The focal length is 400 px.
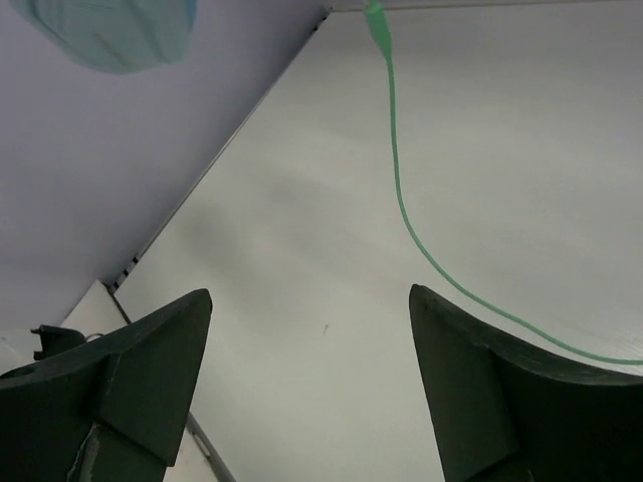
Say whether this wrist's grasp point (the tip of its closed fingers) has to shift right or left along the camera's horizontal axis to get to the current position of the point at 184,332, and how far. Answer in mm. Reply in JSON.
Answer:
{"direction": "left", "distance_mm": 37}

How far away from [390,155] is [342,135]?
0.343ft

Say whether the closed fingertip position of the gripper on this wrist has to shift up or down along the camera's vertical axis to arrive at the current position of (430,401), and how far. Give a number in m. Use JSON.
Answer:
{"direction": "down", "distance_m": 0.030}

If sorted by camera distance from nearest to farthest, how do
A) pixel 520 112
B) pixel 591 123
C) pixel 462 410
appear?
1. pixel 462 410
2. pixel 591 123
3. pixel 520 112

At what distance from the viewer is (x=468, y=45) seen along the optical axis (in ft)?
1.805

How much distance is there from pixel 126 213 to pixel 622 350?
0.779 meters

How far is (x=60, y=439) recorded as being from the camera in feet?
0.214

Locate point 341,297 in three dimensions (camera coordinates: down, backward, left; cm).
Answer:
(6.2, -46.1, -2.0)

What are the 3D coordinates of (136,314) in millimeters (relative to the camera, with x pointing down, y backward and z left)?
(117, -653, 310)

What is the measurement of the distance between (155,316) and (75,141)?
2.276ft

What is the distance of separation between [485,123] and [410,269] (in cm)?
20.3

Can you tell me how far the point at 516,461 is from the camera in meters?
0.069

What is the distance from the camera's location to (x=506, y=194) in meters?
0.415

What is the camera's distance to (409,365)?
384 millimetres

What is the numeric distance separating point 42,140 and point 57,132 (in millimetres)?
26

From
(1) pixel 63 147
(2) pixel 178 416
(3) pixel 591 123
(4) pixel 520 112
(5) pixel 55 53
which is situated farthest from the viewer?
(1) pixel 63 147

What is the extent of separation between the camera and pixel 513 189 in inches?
16.29

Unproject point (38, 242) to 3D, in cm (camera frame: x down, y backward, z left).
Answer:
(-0.2, -69.3, 50.3)

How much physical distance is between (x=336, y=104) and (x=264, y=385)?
1.442ft

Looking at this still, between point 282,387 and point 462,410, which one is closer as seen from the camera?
point 462,410

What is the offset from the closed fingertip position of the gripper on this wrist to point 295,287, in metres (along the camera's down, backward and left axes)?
(0.036, -0.355, 0.030)

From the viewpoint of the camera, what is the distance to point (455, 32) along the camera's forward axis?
57.6 centimetres

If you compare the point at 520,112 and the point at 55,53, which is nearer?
the point at 520,112

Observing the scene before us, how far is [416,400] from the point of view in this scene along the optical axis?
0.365 m

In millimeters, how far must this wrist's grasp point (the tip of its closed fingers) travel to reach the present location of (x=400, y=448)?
271

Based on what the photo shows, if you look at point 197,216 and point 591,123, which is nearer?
point 591,123

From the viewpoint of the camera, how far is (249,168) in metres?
0.684
